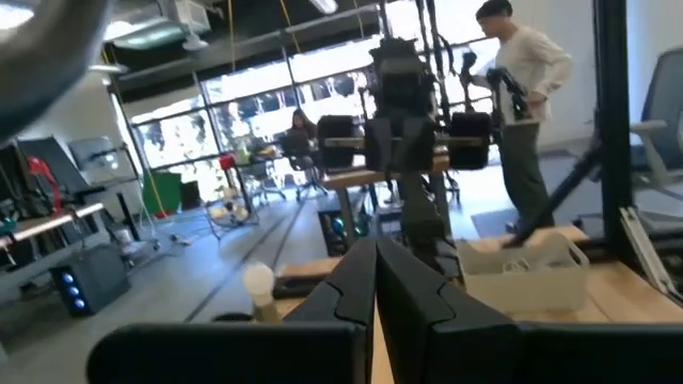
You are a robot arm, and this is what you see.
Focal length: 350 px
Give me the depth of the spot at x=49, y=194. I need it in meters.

3.15 m.

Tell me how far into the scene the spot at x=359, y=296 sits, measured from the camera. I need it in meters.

0.07 m.

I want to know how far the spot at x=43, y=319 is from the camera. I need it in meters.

3.15 m.

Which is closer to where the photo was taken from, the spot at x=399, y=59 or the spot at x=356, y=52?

The spot at x=399, y=59.

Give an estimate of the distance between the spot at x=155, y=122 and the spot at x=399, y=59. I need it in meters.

5.20 m.

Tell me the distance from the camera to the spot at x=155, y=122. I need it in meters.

4.78 m.

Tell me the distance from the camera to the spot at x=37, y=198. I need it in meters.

3.08 m.

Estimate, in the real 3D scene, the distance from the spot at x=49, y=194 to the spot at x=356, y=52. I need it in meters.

3.55 m.

